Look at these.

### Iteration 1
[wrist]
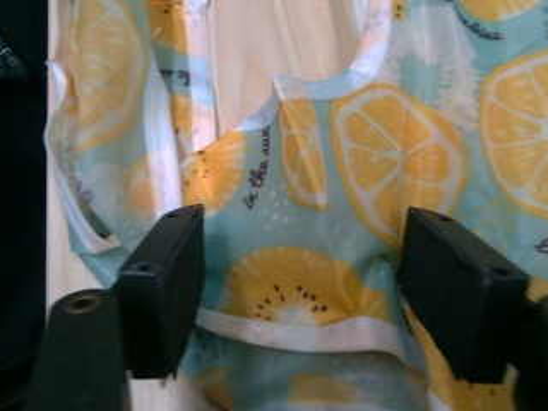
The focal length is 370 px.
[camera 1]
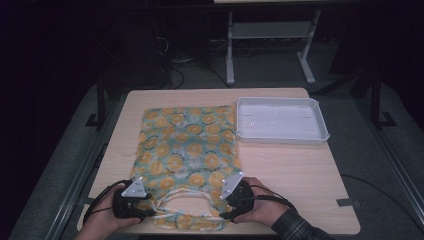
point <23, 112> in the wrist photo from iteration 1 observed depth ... 18.3 cm

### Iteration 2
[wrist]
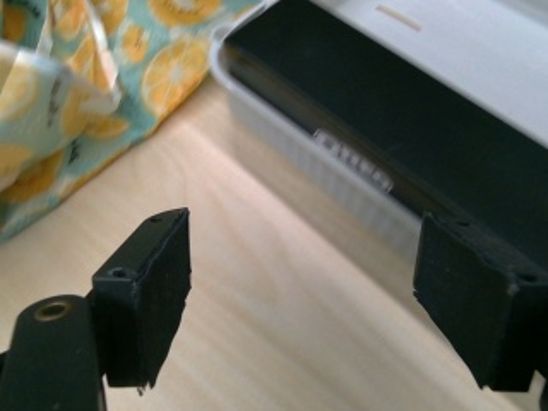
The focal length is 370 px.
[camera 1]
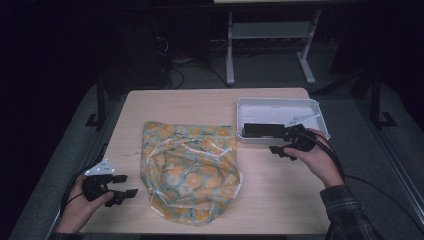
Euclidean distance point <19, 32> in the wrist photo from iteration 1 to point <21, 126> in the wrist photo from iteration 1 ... 5.5 cm
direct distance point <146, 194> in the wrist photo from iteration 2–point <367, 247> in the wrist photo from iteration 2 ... 11.9 cm
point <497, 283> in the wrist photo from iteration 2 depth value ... 7.1 cm
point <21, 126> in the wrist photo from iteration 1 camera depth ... 18.1 cm
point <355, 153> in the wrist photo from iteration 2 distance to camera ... 15.8 cm
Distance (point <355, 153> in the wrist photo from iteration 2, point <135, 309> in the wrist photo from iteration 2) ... 11.7 cm
